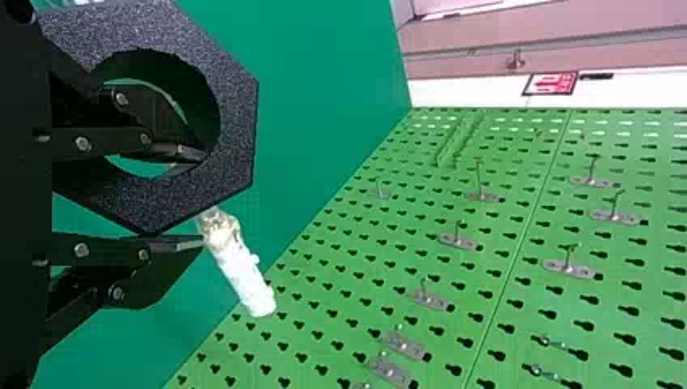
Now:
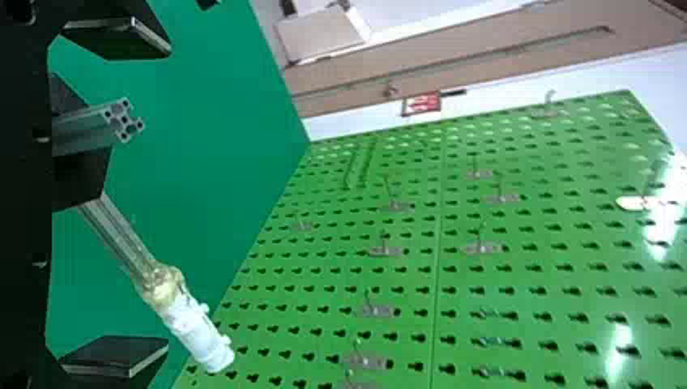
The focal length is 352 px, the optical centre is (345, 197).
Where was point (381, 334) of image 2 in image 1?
[427, 325]
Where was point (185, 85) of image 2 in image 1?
[294, 32]
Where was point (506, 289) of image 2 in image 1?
[584, 323]
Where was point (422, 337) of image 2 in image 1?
[468, 343]
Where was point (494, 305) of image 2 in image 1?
[563, 336]
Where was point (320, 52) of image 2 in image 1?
[449, 8]
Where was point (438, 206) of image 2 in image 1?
[531, 208]
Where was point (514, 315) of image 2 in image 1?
[584, 354]
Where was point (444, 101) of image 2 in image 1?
[580, 84]
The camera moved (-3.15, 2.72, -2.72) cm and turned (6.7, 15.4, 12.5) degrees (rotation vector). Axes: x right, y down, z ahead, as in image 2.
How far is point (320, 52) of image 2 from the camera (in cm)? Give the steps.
Same point in image 1: (449, 8)
Lens distortion: small
With the camera's turn undone = (449, 8) rotated by (-6.7, -15.4, -12.5) degrees = (314, 56)
Parallax in x = 314 - 320 = -6 px, too small to triangulate
Depth by eye ≈ 276.9 cm
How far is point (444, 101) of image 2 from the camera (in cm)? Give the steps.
Same point in image 1: (580, 84)
Lens distortion: small
With the camera's turn undone = (580, 84) rotated by (-6.7, -15.4, -12.5) degrees = (437, 107)
Parallax in x = 437 - 444 = -7 px, too small to triangulate
Depth by eye ≈ 150.4 cm
